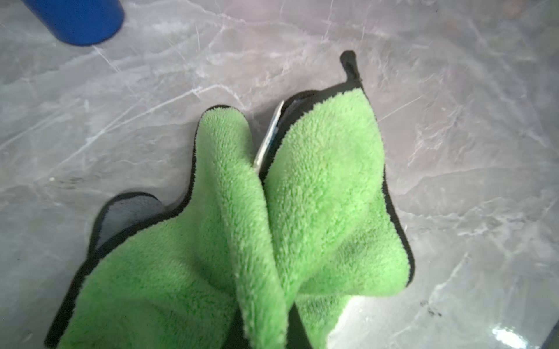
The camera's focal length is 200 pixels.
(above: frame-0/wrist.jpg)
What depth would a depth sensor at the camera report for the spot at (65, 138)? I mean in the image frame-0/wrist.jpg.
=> 15.4 cm
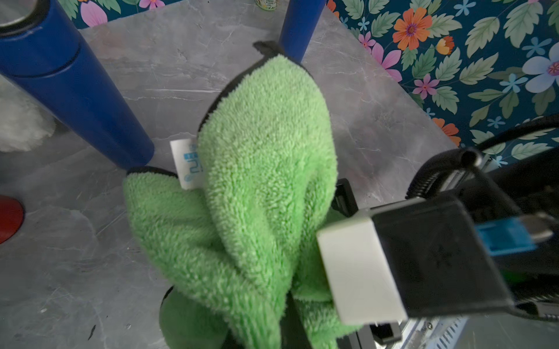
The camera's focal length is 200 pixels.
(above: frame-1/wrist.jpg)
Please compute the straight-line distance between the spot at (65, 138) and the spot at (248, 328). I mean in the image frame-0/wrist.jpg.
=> 19.4 cm
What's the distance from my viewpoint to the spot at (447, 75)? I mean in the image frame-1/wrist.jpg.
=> 47.5 cm
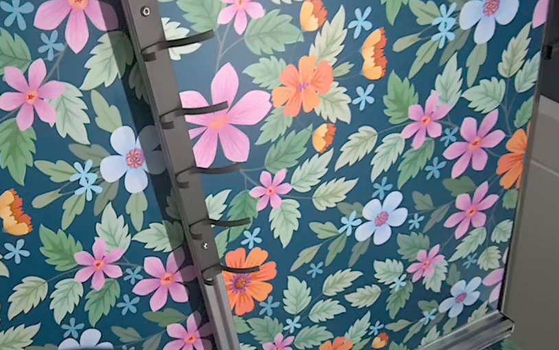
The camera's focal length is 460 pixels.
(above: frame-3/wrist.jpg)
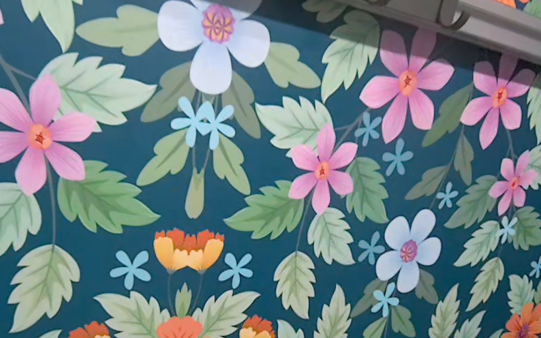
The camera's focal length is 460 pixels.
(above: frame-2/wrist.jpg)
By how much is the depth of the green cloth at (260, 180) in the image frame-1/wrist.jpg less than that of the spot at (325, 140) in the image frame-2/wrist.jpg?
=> 34.8 cm
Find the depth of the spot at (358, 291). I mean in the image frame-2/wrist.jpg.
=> 48.1 cm
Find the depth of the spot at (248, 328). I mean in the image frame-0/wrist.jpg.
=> 6.1 cm
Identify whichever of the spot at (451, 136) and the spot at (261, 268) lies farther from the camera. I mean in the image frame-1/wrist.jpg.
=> The spot at (451, 136)
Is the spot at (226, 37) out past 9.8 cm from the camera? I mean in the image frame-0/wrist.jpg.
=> Yep
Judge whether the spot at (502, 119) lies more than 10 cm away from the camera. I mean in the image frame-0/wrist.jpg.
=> Yep
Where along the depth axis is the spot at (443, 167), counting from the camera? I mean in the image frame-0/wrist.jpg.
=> 18.2 cm
